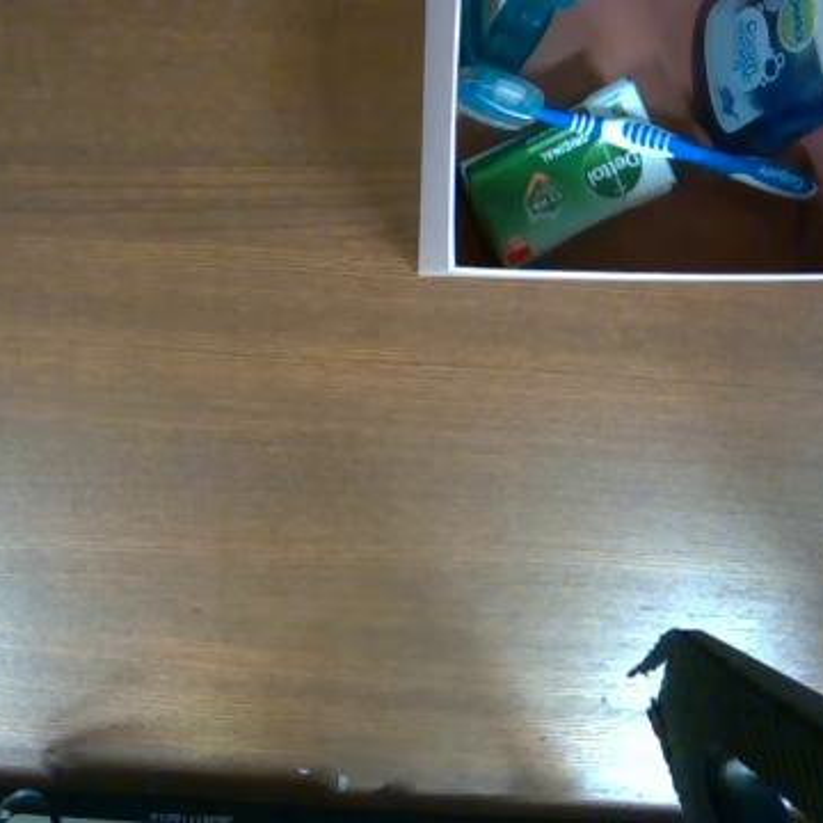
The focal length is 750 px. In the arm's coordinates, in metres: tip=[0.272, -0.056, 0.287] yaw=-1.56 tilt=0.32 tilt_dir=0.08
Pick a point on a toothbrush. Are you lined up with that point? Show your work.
Toothbrush: at (501, 101)
Where the gripper would land: (319, 402)
Offset right in the picture ≈ 0.079 m
Offset up in the picture ≈ 0.139 m
Picture right, in the arm's axes = (cos(yaw), sin(yaw)) = (cos(-1.56), sin(-1.56)) = (0.011, -1.000)
Picture up, in the arm's axes = (-sin(yaw), cos(yaw)) = (1.000, 0.011)
Move = offset right · picture right + offset up · picture up = 0.079 · (0.011, -1.000) + 0.139 · (1.000, 0.011) = (0.140, -0.077) m
Goal = tip + move = (0.272, -0.056) + (0.140, -0.077) = (0.412, -0.133) m
Distance to move = √(0.140² + (-0.077)²) = 0.160 m
Lined up (within 0.02 m)? 0.160 ≥ 0.02, so no
